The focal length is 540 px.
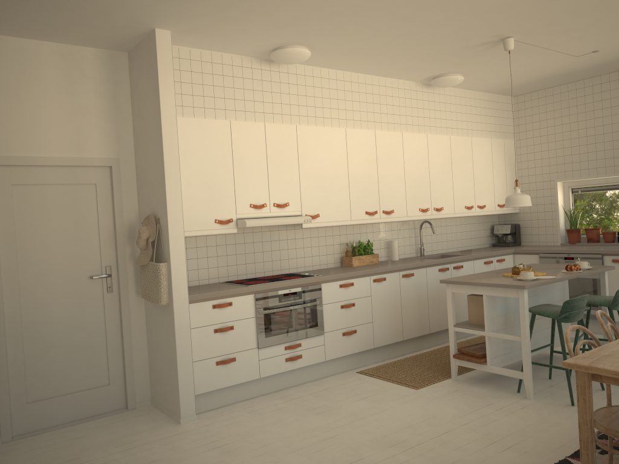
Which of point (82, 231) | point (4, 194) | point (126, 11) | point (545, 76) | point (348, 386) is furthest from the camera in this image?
point (545, 76)

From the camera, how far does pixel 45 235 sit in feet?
13.2

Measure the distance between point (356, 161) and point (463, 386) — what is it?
235cm

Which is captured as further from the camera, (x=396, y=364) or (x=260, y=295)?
(x=396, y=364)

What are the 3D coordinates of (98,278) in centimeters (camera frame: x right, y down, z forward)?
(-166, 40, 423)

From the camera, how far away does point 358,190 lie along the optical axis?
5.40 m

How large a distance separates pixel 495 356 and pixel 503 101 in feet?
12.7

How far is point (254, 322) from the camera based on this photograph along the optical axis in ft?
14.4

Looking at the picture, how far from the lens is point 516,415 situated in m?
3.71

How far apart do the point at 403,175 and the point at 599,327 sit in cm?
272

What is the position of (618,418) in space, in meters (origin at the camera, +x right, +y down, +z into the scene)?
(1.45, 0.90, 2.52)

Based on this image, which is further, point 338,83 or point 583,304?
point 338,83

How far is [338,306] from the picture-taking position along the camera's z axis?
491 cm

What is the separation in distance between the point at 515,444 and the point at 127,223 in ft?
10.6

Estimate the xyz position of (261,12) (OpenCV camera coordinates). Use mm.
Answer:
(-333, -1496, 3716)

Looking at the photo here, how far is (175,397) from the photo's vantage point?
4.00m

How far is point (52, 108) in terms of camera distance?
4.03m

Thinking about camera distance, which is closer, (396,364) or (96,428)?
(96,428)

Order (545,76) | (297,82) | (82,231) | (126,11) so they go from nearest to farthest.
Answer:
(126,11) < (82,231) < (297,82) < (545,76)

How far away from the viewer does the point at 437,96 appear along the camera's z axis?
20.2 ft

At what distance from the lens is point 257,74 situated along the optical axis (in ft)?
15.5

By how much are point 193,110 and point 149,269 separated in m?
1.33

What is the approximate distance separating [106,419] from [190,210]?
5.71 feet
